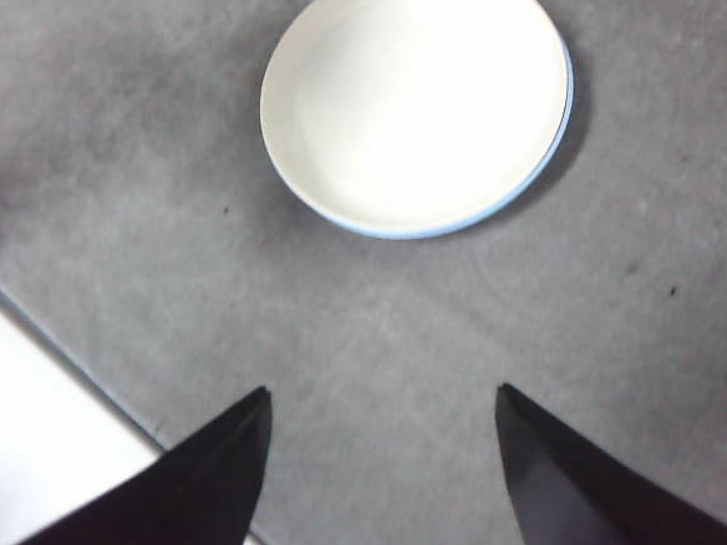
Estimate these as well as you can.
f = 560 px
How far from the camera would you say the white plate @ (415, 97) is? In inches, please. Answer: Approximately 15.7 in
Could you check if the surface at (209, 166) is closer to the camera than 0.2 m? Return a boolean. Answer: False
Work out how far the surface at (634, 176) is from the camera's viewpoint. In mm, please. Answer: Approximately 338 mm
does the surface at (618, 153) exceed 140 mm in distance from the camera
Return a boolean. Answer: True
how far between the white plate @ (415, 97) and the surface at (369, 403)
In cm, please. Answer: Approximately 21.5 cm
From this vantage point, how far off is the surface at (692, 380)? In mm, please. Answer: Approximately 296 mm
